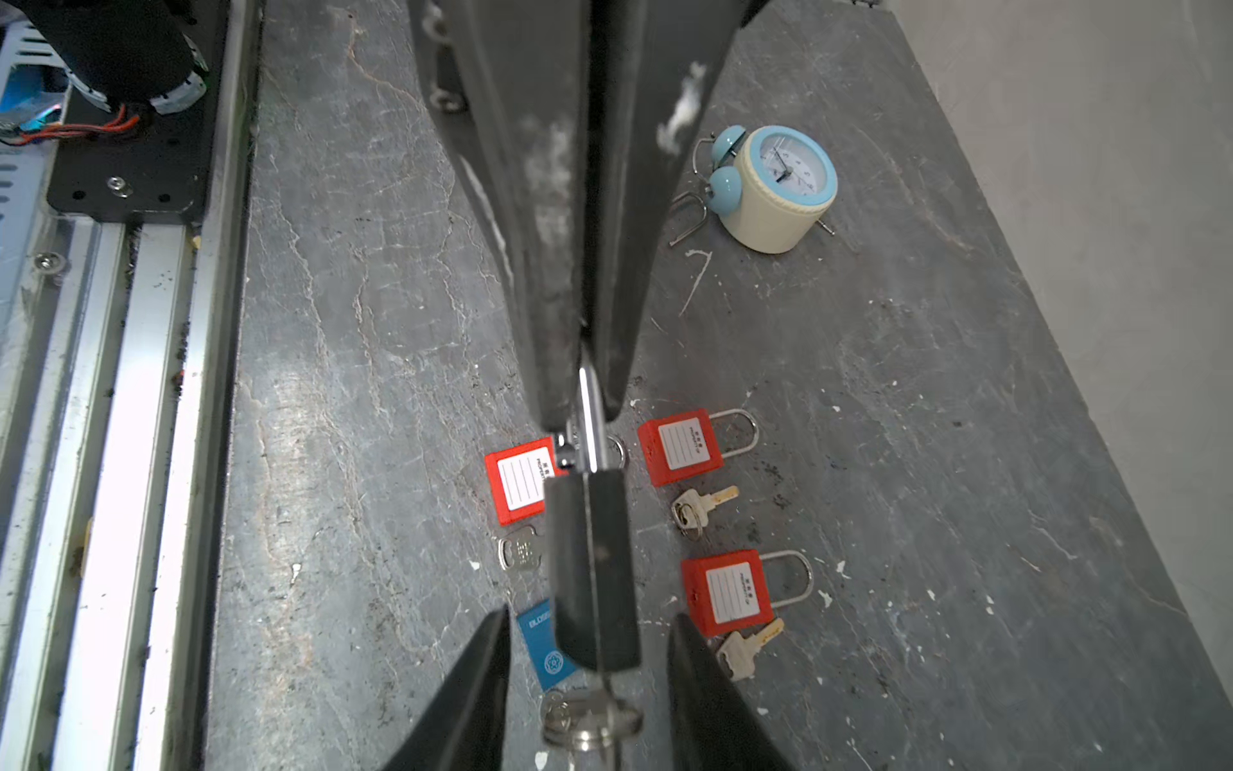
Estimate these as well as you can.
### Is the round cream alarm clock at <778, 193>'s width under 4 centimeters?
No.

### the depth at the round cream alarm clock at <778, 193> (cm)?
32.6 centimeters.

